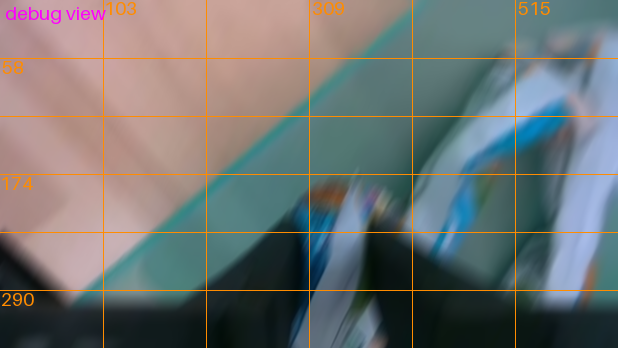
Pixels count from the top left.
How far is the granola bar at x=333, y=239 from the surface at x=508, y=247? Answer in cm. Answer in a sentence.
The surface at x=508, y=247 lies at a distance from the granola bar at x=333, y=239 of about 10.3 cm.
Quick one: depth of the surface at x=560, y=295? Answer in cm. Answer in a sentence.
The depth of the surface at x=560, y=295 is 12.3 cm.
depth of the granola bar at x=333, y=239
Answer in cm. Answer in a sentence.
The camera is separated from the granola bar at x=333, y=239 by 8.8 cm.
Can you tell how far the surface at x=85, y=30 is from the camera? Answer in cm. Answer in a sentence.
Measured from the camera, the surface at x=85, y=30 is 14.2 cm away.
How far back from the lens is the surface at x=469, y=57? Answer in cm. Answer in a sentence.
The camera's distance to the surface at x=469, y=57 comes out to 12.9 cm.
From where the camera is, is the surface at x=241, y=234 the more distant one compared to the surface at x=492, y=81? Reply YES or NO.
YES.
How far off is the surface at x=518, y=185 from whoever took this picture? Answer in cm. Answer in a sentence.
The surface at x=518, y=185 has a depth from the camera of 14.1 cm.
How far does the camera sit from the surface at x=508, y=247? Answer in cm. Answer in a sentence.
The estimated depth of the surface at x=508, y=247 from the camera is 14.8 cm.
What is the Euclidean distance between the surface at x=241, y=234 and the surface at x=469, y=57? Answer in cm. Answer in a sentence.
The distance from the surface at x=241, y=234 to the surface at x=469, y=57 is 12.3 cm.
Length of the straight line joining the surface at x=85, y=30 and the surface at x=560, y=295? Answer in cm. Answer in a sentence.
The straight-line distance between the surface at x=85, y=30 and the surface at x=560, y=295 is 21.9 cm.
